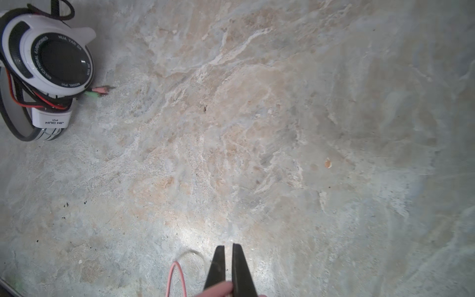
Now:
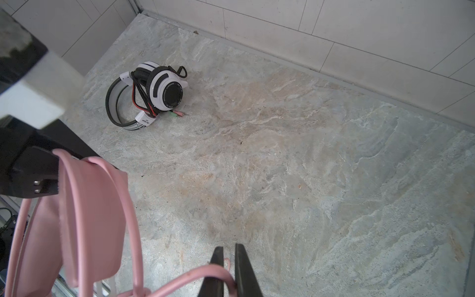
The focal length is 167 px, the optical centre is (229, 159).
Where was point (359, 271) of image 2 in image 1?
out of view
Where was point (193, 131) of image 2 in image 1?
[128, 113]
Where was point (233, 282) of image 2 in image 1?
on the gripper
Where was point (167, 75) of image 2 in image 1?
[25, 24]
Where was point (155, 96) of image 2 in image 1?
[30, 76]
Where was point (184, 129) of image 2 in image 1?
[116, 115]
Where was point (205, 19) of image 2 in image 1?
out of view
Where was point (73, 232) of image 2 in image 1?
moved
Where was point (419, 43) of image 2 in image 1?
out of view
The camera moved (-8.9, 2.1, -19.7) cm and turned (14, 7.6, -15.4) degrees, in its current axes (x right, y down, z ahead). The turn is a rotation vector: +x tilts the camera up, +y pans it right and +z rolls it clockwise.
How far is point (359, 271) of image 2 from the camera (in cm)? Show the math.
Same point in image 1: out of view, so can't triangulate
Depth by eye ≈ 34.2 cm
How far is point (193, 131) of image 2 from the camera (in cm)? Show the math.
Same point in image 1: (128, 113)
Lens distortion: small
With the camera's turn undone = (128, 113) rotated by (-14, -7.6, 15.4) degrees = (114, 124)
Shift in x = 114 - 193 = -79 px
Pixels from centre = 114 - 229 = -115 px
Depth = (focal length * move right - pixels from centre * move ahead) / shift = (167 * (-8.9) - (-115) * (-19.7)) / (-79) = (-1486.3 - 2265.5) / (-79) = -3751.8 / (-79) = 47.5 cm
